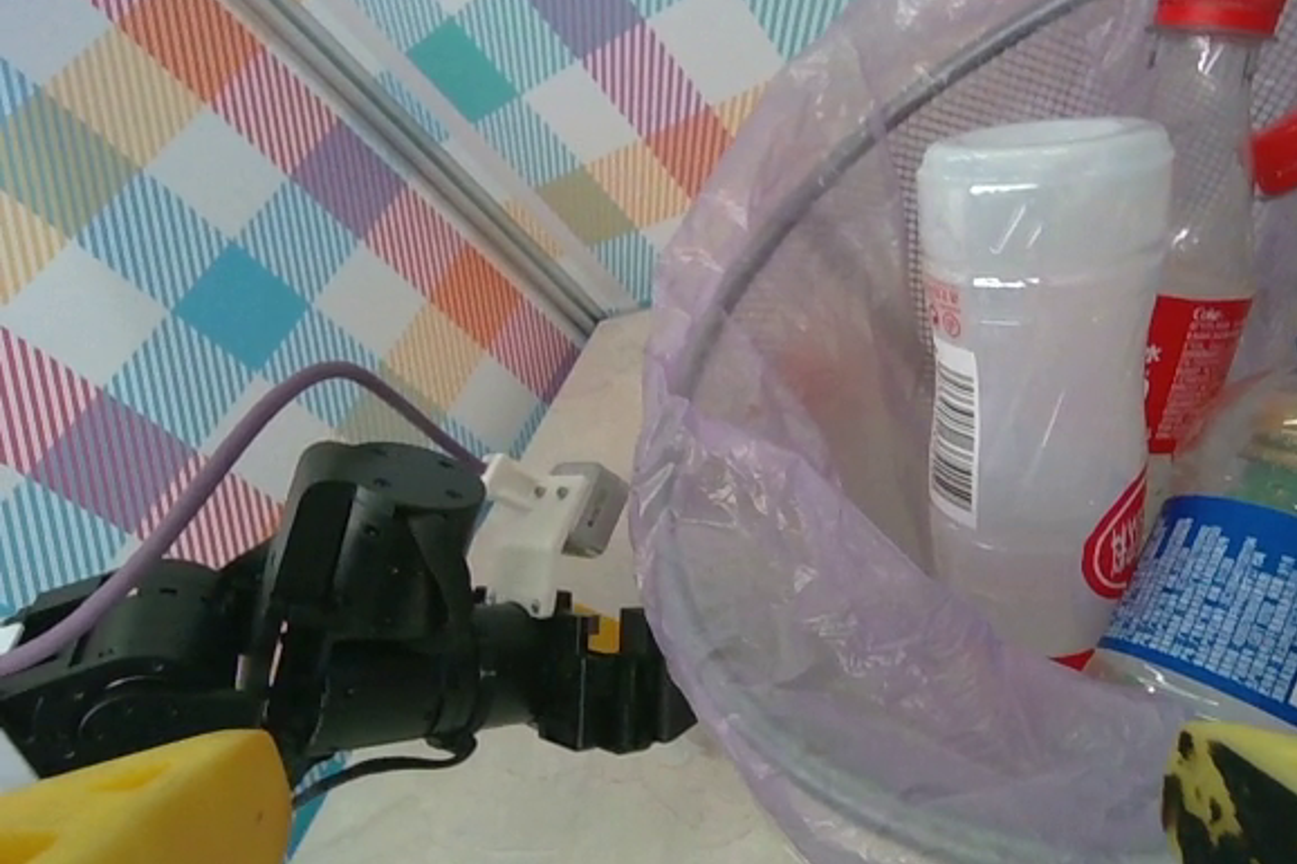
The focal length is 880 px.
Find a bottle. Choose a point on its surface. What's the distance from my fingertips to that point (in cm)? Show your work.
Where the fingertips would meet: at (721, 773), depth: about 9.3 cm
Bottle: at (1040, 214), depth: about 18.6 cm
Forward = object depth - fingertip depth = 18.6 - 9.3 = 9.3 cm
Right of the fingertips: about 6.9 cm
Down from the fingertips: about -8.3 cm
Total distance = sqrt(forward^2 + right^2 + down^2) = sqrt(9.3^2 + 6.9^2 + (-8.3)^2) = 14.2 cm
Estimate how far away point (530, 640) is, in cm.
38.6
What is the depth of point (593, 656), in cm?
38.7
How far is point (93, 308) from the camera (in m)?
0.717
